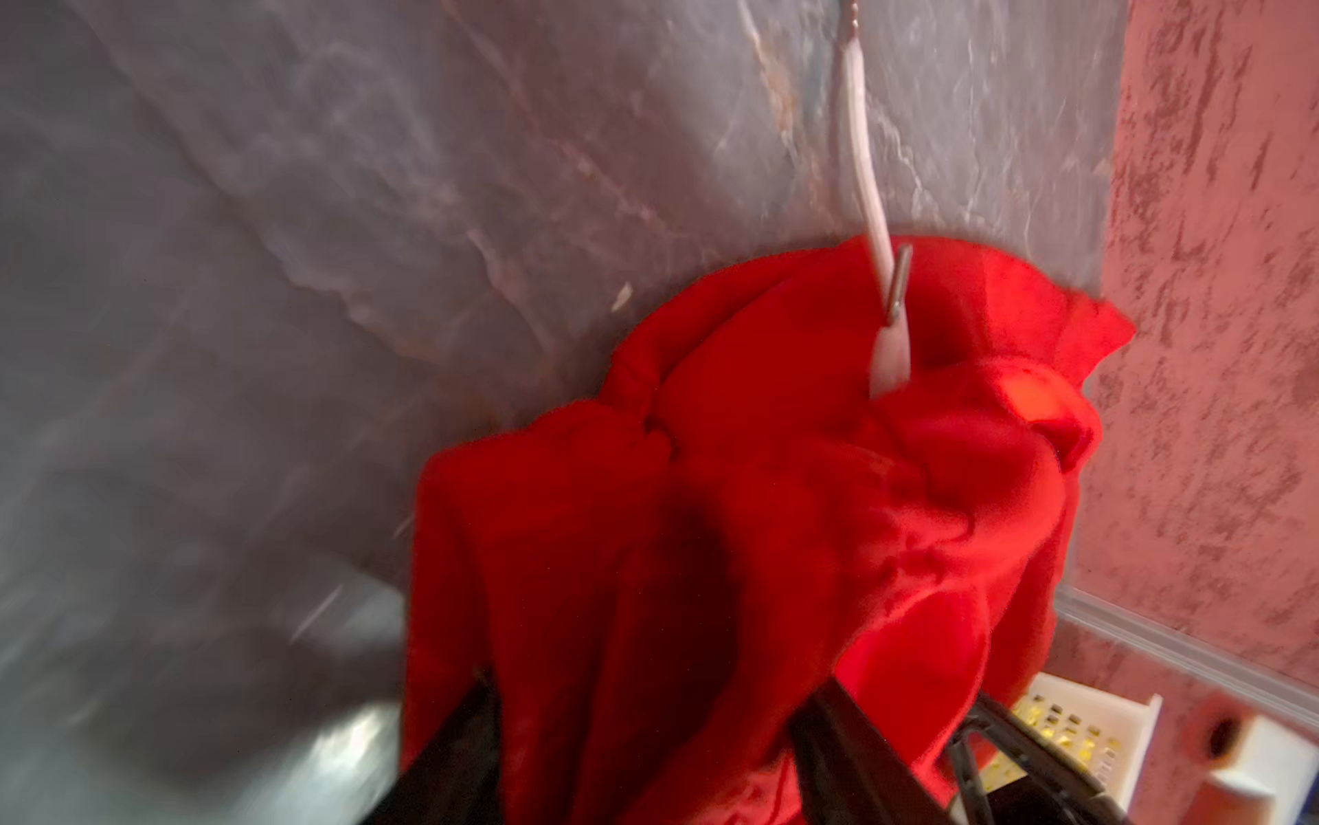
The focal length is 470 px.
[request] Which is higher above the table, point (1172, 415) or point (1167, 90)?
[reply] point (1172, 415)
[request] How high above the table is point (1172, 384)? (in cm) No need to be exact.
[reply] approximately 5 cm
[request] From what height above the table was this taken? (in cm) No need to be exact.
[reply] approximately 9 cm
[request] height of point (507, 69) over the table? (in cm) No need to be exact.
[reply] approximately 0 cm
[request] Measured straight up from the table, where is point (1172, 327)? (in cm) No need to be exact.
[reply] approximately 4 cm
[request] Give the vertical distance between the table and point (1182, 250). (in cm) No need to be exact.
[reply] approximately 4 cm
